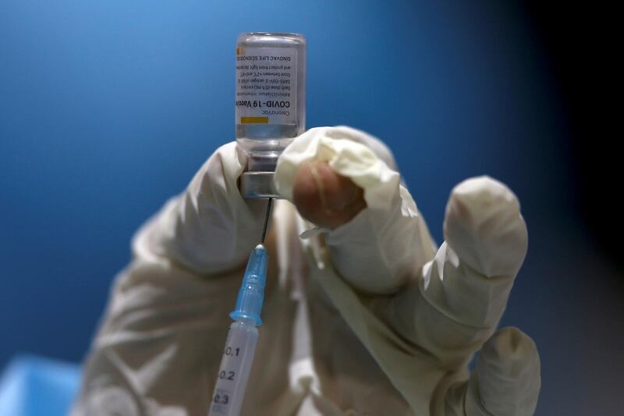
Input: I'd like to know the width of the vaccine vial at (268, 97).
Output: about 0.6 inches
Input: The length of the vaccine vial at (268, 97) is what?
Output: about 1.4 inches
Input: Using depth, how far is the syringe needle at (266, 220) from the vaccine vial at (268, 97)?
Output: about 1.2 inches
